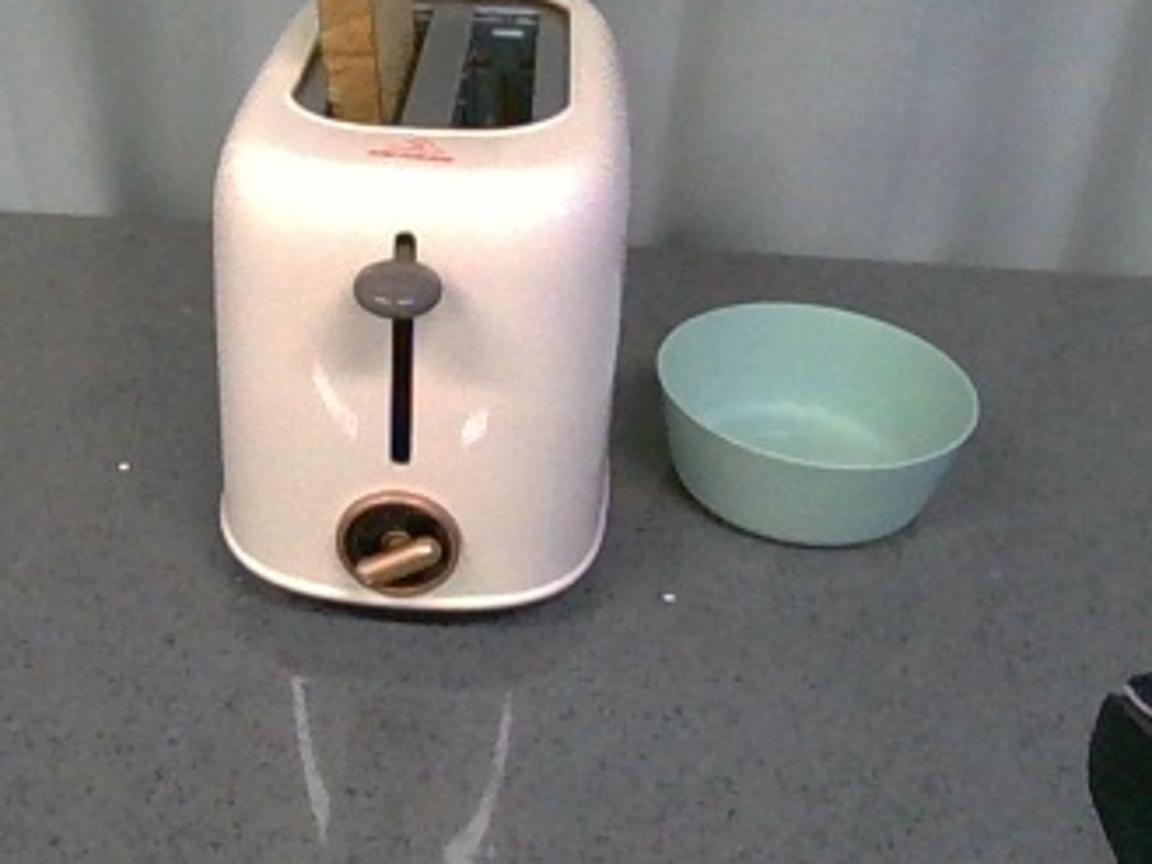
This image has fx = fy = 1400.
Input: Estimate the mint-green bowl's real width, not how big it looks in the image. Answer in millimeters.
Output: Approximately 115 millimetres.
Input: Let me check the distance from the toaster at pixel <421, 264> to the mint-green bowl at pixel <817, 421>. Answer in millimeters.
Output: Approximately 256 millimetres.
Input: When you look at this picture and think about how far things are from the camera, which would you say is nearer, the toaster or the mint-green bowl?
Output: The toaster.
